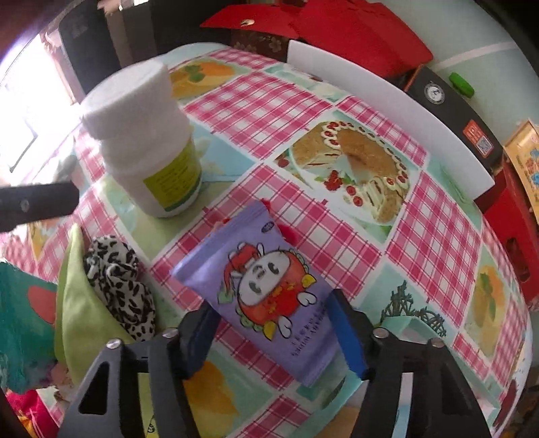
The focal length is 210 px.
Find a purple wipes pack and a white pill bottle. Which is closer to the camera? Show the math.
Purple wipes pack: pixel (261, 285), depth ≈ 10.1 cm
White pill bottle: pixel (139, 125), depth ≈ 6.9 cm
Comparison: 6.9 < 10.1
Closer to the camera: white pill bottle
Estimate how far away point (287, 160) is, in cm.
16.8
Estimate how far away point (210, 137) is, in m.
0.173
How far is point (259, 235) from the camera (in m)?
0.106
